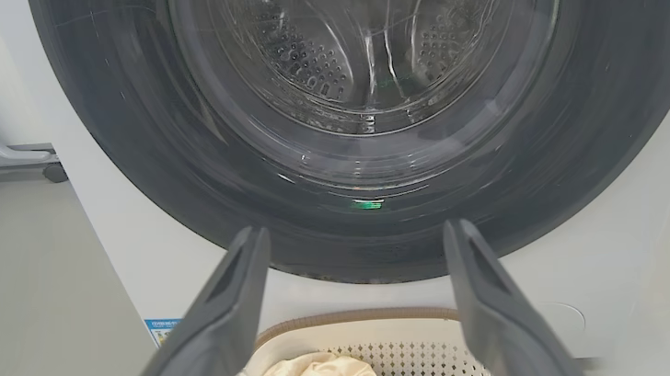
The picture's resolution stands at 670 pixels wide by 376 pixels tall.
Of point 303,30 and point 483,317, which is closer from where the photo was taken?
point 483,317

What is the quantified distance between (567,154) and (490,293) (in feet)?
1.087

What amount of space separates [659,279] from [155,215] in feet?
2.437

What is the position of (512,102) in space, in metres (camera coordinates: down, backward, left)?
(-0.074, -0.383, -0.153)

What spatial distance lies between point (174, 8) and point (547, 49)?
0.300m

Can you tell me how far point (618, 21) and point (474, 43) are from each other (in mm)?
115

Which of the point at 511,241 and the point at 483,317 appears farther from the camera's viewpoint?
the point at 511,241

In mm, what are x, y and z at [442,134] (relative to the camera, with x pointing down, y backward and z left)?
(-52, -437, -105)

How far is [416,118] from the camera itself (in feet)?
1.451

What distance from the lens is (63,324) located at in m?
0.751

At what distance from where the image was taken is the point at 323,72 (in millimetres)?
432

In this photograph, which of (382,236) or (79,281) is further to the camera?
(79,281)

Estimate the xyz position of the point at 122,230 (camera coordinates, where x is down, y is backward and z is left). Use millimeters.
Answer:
(44, -482, 221)

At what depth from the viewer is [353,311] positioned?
1.718 feet

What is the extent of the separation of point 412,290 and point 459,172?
16.5cm

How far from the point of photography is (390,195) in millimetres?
418

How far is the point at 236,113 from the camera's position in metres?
0.420

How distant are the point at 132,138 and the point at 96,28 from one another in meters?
0.091

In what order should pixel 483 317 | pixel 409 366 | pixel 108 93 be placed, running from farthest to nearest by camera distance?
pixel 409 366
pixel 108 93
pixel 483 317

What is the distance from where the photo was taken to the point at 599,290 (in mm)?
498

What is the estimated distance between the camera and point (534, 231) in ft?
1.303

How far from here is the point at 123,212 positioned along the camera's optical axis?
1.538ft

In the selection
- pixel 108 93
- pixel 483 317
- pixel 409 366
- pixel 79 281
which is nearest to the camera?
pixel 483 317
